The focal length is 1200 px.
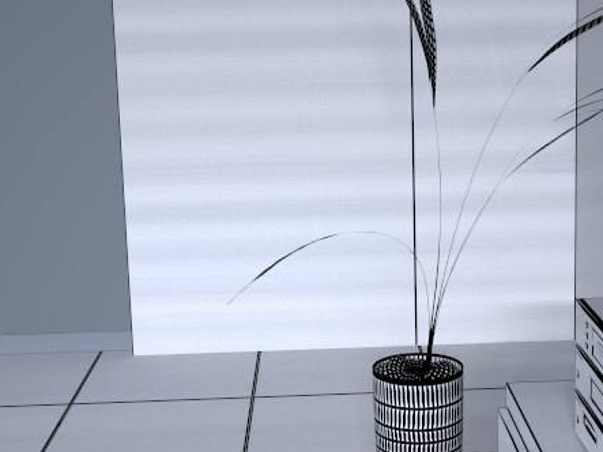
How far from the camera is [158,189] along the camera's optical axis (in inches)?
174

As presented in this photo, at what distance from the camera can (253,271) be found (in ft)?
14.7

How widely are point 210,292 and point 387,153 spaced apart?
2.75ft

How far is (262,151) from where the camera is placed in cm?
440

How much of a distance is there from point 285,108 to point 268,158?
0.64 feet

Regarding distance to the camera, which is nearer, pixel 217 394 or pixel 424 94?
pixel 217 394

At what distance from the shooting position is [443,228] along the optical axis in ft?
14.6

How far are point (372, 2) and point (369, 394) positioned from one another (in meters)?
1.40

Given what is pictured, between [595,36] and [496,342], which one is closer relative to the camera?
[595,36]

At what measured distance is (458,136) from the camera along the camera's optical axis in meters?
4.38

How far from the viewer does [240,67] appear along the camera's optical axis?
14.2 ft

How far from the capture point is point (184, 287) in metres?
4.50

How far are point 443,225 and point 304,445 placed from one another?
1.20 m

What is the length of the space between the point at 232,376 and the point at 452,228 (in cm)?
98

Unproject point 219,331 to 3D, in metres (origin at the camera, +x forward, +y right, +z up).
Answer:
(4.53, -0.30, -0.39)

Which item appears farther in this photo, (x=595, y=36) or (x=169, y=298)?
(x=169, y=298)

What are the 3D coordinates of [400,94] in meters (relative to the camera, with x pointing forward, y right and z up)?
(4.35, 0.36, 0.48)

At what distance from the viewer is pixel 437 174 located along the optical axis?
4408 millimetres

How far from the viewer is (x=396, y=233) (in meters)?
4.45

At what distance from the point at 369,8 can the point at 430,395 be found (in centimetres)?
194

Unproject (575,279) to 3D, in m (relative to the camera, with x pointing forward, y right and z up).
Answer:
(4.48, 1.03, -0.20)
